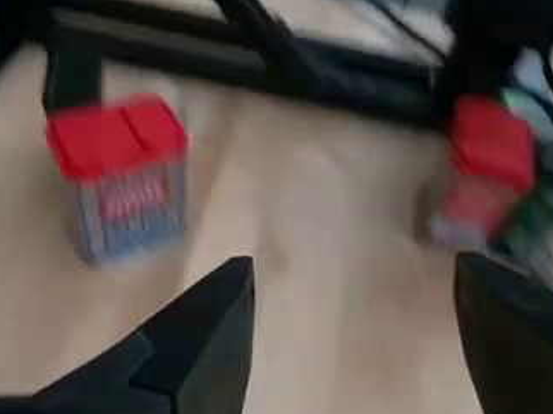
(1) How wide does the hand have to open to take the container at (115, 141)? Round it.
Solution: About 6 cm across.
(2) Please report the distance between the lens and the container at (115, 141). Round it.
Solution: Looks like 28 cm.
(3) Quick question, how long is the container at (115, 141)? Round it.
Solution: Approximately 9 cm.
